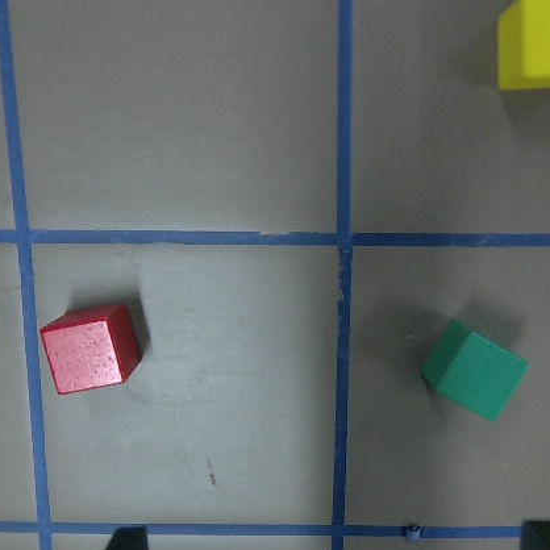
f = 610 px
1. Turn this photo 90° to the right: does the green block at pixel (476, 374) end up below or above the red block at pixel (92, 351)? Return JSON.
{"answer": "below"}
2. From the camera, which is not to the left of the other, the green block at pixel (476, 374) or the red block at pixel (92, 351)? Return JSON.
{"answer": "the green block"}
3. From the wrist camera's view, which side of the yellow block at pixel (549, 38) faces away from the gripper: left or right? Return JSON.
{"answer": "right"}
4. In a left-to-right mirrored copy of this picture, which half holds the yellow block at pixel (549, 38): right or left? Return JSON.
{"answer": "left"}
